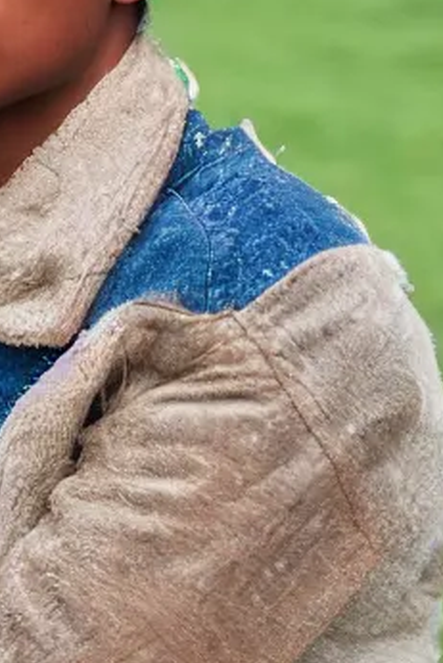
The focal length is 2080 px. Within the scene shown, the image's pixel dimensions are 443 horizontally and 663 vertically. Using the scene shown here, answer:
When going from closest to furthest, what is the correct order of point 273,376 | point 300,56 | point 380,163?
point 273,376 < point 380,163 < point 300,56

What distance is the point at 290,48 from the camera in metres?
7.61

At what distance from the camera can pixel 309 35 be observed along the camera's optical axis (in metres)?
7.84

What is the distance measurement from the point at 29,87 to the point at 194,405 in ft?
0.72

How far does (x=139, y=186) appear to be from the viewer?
112cm

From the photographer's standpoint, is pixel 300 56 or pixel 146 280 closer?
pixel 146 280

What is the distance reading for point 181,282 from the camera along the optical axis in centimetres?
108

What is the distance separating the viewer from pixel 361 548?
108cm

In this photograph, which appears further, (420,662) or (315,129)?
(315,129)

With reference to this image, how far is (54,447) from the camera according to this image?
1067mm

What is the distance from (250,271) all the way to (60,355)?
0.38 ft

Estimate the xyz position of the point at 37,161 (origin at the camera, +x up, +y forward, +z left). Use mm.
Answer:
(94, 1148, 102)

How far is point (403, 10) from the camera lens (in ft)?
27.3

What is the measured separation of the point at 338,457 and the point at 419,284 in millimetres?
3905

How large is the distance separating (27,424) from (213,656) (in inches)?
5.9

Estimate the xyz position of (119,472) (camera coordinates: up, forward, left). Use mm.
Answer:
(-70, 1046, 51)

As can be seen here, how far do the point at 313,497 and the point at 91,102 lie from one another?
0.26m

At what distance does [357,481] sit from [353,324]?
3.1 inches

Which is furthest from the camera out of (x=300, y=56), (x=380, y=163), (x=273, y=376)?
(x=300, y=56)

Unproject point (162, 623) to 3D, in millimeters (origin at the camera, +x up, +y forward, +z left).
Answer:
(-146, 1049, 30)

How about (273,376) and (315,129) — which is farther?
(315,129)

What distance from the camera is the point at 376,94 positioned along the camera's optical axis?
691cm

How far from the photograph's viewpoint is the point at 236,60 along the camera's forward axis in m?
7.42
